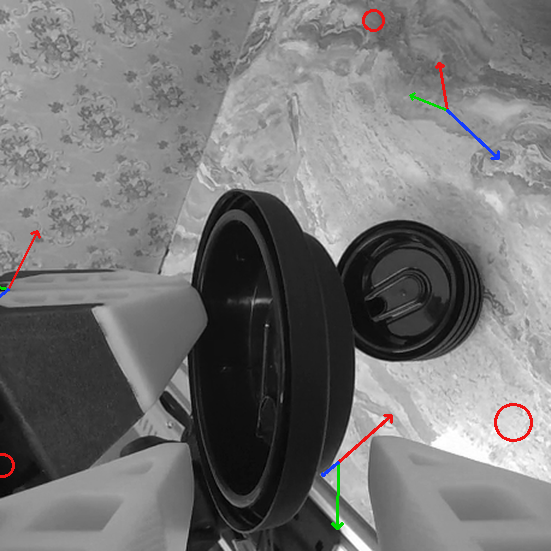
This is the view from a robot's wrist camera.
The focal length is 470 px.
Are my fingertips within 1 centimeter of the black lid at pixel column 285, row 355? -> No
